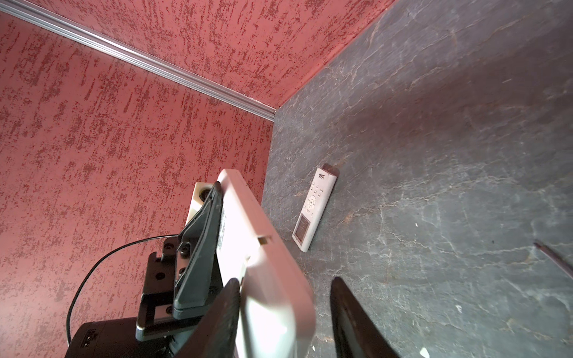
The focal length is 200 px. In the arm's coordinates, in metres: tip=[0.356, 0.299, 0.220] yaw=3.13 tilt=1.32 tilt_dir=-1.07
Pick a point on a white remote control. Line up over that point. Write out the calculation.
White remote control: at (323, 182)
Spot straight below the gripper: (280, 288)
Offset right in the image: about -0.171 m (measured parallel to the ground, though from here the point appears right of the landing spot)
Offset up in the image: about 0.181 m
Image right, in the arm's axes = (cos(yaw), sin(yaw)) = (cos(3.13), sin(3.13)) = (-1.000, 0.012)
Image up, in the arm's axes = (-sin(yaw), cos(yaw)) = (-0.012, -1.000)
Move = offset right * image right + offset up * image up = -0.171 * (-1.000, 0.012) + 0.181 * (-0.012, -1.000) = (0.169, -0.183) m
Target = tip + move = (0.356, 0.299) + (0.169, -0.183) = (0.525, 0.116) m
Distance to move = sqrt(0.169^2 + (-0.183)^2) = 0.249 m
Lined up before the move (within 0.02 m)? 0.249 >= 0.02, so no
